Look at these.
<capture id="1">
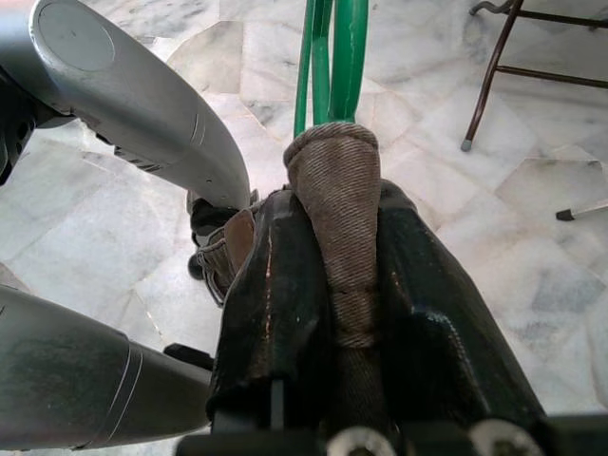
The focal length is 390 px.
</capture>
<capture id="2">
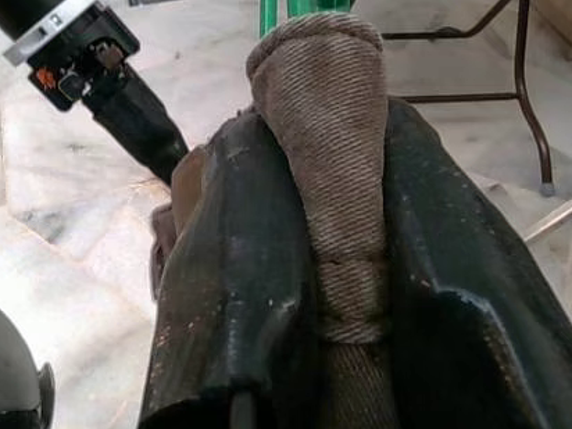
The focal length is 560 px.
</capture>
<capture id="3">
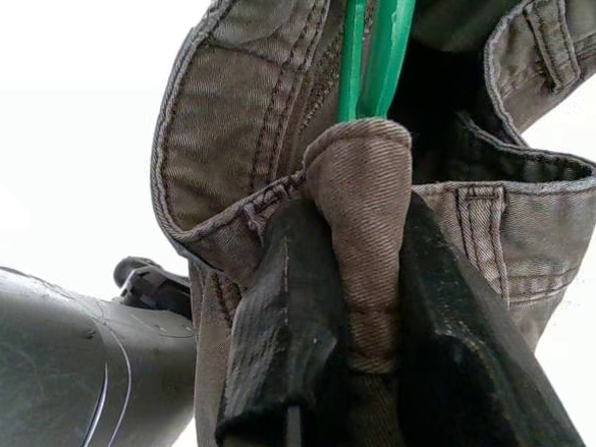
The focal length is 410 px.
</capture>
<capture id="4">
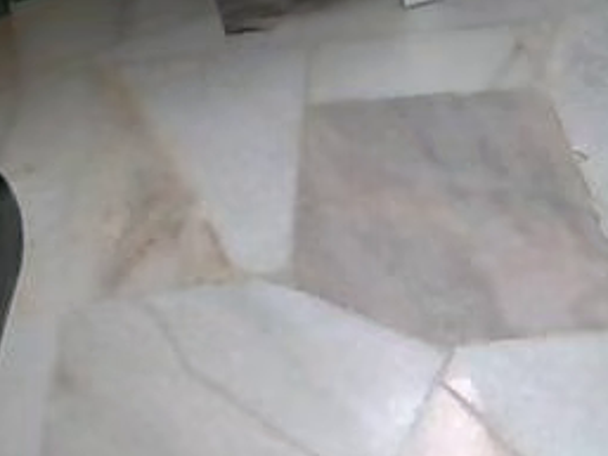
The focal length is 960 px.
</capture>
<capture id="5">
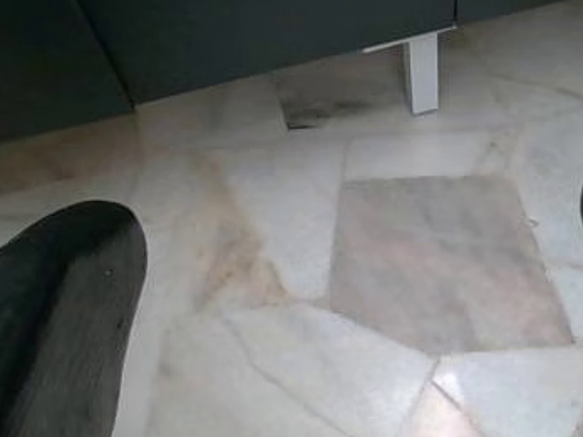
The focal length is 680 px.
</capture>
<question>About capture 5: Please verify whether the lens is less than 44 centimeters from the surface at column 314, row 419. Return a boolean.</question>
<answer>false</answer>
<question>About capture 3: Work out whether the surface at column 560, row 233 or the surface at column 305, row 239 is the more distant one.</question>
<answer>the surface at column 560, row 233</answer>
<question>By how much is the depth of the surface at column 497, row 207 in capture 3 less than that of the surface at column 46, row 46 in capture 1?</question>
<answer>16.2 centimeters</answer>
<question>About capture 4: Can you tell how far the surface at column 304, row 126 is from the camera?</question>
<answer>90.1 centimeters</answer>
